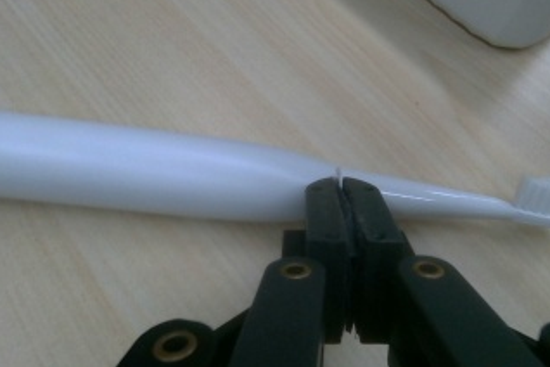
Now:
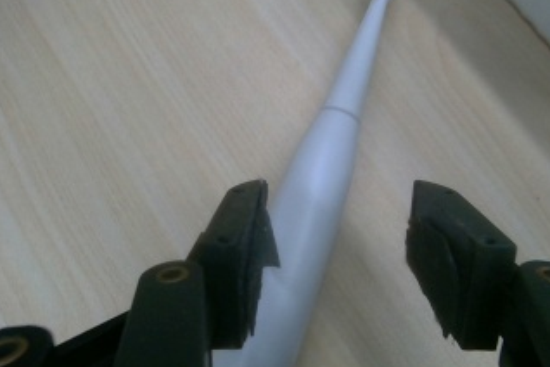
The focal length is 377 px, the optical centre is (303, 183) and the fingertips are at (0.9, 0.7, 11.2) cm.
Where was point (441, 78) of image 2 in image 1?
[315, 12]
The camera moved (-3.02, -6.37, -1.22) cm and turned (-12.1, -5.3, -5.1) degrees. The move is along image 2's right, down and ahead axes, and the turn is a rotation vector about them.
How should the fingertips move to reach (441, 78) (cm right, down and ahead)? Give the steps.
In image 1: (315, 12)
Lens distortion: small
Without the rotation = (315, 12) rotated by (12.1, 5.3, 5.1) degrees = (375, -95)
Parallax in y = -95 - 78 = -173 px
Pixels from centre = -95 - 183 = -278 px
Depth = (focal length * move down - pixels from centre * move ahead) / parallax = (377 * (-6.37) - (-278) * (-1.22)) / (-173) = (-2401.49 - 339.16) / (-173) = -2740.65 / (-173) = 15.8 cm
Right of the camera = (x - centre x) * depth / focal length = (441 - 303) * 15.8 / 377 = 5.8 cm
Down from the camera = (y - centre y) * depth / focal length = (78 - 183) * 15.8 / 377 = -4.4 cm
Offset = (right, down, depth) - fingertips = (5.8, -4.4, 15.8) - (0.9, 0.7, 11.2) = (4.9, -5.1, 4.6) cm
Between the fingers? no
